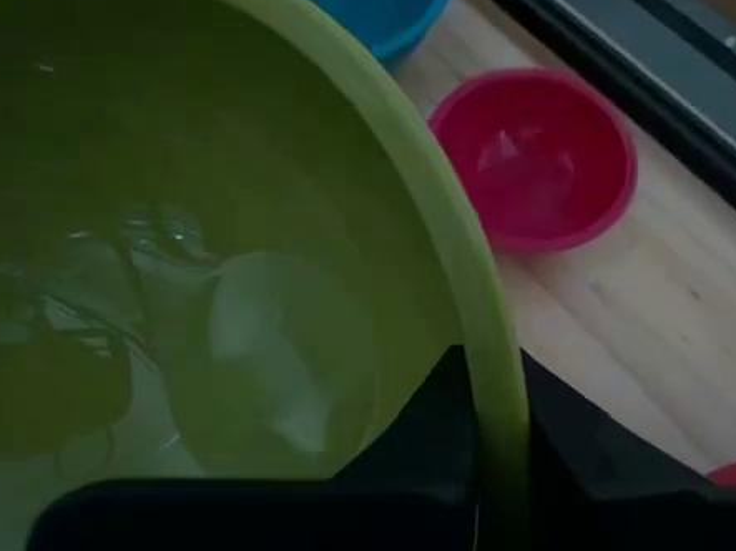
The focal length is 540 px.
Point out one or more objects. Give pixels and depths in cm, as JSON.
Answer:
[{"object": "bowl", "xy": [497, 372], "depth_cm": 7.7}]

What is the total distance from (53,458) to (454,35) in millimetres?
356

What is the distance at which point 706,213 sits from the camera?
12.65 inches

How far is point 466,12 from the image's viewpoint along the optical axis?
396mm

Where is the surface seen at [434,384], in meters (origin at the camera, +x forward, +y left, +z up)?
(0.085, -0.011, -0.017)

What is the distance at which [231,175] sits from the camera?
14.0 cm

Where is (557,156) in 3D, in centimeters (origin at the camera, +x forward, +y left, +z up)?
(32.1, -11.6, 7.3)

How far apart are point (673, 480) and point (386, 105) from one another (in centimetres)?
6.3

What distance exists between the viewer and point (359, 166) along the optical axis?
11.6 cm

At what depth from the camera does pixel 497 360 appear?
0.253ft

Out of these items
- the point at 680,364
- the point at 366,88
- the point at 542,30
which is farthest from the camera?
the point at 542,30

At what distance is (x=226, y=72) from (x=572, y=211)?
23.1 centimetres

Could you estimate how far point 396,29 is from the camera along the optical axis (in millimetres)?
363

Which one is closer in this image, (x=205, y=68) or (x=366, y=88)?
(x=366, y=88)

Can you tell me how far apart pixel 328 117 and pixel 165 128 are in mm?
50

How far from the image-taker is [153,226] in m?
0.152

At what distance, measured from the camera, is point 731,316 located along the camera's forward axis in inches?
11.68

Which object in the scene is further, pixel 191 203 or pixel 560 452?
pixel 191 203
